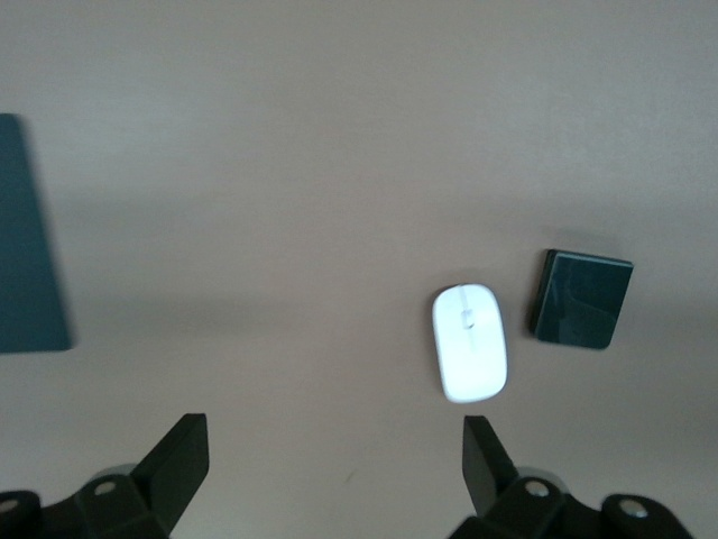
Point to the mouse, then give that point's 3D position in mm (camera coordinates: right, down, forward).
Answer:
(469, 343), at (93, 60, 377)

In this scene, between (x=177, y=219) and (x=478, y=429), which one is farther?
(x=177, y=219)

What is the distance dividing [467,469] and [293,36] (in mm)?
327

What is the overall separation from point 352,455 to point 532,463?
18.1cm

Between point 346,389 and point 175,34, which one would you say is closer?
point 175,34

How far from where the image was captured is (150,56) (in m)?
0.34

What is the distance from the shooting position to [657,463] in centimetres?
43.6

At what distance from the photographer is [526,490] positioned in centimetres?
10.5

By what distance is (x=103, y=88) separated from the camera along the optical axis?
343mm

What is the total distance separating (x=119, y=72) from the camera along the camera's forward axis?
34.0cm

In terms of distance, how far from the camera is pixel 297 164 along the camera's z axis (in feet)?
1.18

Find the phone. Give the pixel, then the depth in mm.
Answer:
(580,298), 381 mm

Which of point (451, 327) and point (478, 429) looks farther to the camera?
point (451, 327)

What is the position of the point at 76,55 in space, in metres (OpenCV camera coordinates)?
(-0.223, -0.171, 0.337)

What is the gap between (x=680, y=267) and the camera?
1.269ft

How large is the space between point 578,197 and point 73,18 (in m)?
0.43

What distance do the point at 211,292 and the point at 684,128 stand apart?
1.395 ft

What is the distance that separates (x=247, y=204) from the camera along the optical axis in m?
0.37

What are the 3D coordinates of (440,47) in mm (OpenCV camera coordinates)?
(61, -178, 340)
